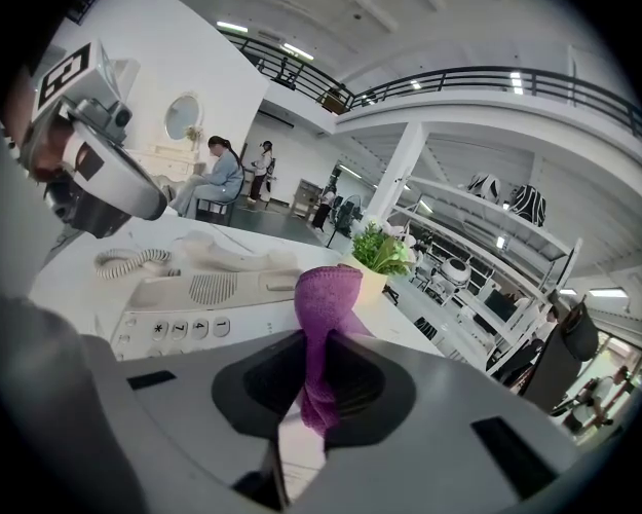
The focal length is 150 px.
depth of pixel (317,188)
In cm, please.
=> 484
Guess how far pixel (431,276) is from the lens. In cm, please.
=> 133
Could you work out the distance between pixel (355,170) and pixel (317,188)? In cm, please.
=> 148
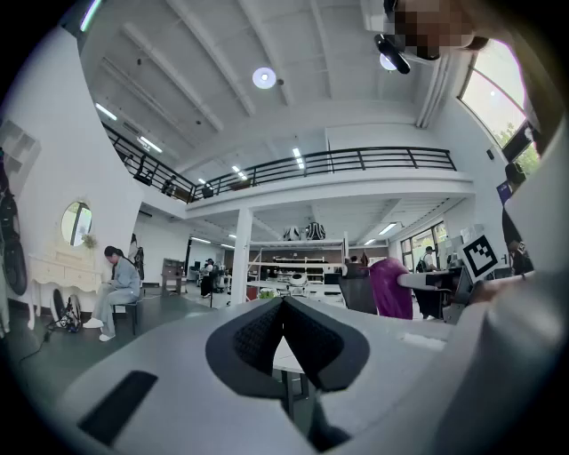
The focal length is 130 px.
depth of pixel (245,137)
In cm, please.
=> 385
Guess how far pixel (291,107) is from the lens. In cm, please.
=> 338
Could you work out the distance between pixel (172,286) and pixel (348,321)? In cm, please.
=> 588
